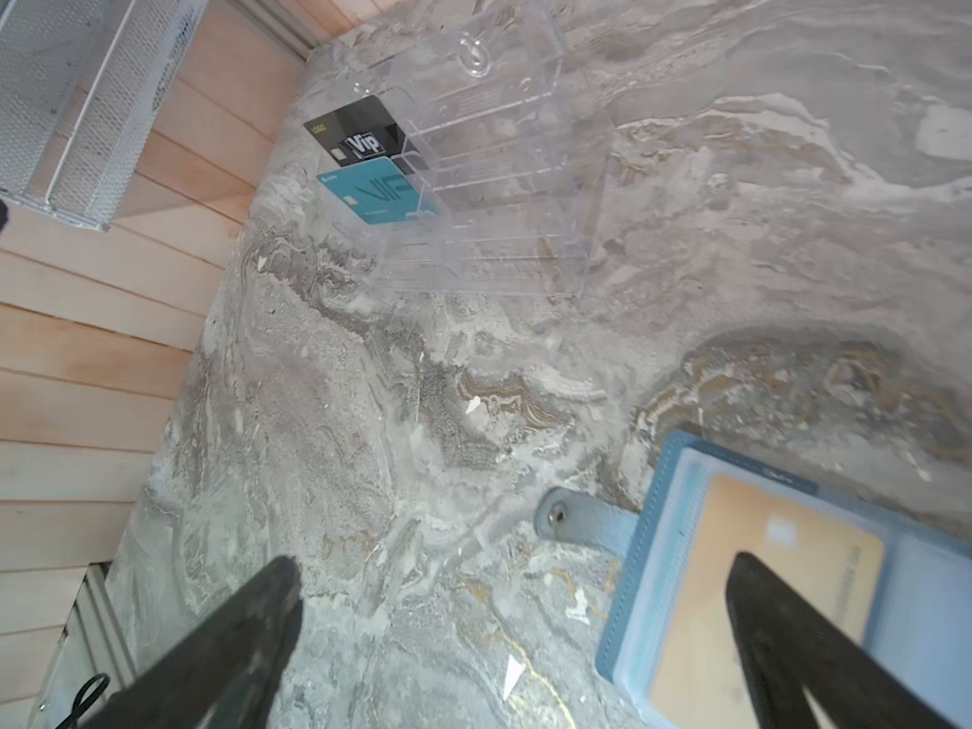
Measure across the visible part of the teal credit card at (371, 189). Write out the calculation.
Physical span ≈ 5.1 cm
Opposite edges: (351, 165), (398, 222)
Span in pixels = √((398 - 351)² + (222 - 165)²) = 74 px
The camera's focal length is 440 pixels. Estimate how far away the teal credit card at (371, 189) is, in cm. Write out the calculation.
Depth = focal length × physical span / span in pixels = 440 × 5.1 / 74 = 30.3 cm
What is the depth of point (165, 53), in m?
0.480
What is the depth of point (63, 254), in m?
0.516
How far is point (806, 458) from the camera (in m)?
0.174
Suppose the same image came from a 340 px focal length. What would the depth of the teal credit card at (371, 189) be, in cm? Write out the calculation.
Depth = focal length × physical span / span in pixels = 340 × 5.1 / 74 = 23.4 cm
